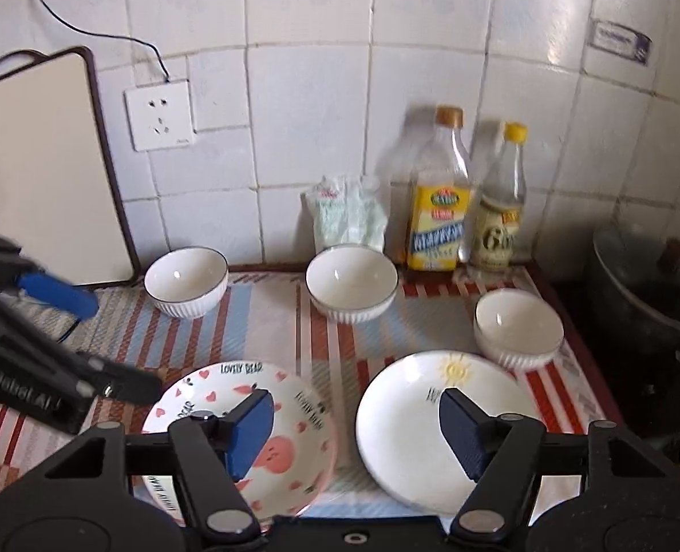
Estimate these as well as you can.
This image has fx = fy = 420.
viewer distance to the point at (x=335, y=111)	0.522m
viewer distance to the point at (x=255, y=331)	0.544m
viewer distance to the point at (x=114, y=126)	0.498m
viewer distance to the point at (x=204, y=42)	0.448m
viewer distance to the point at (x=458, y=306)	0.588m
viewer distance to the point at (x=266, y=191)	0.589m
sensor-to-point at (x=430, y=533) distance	0.054m
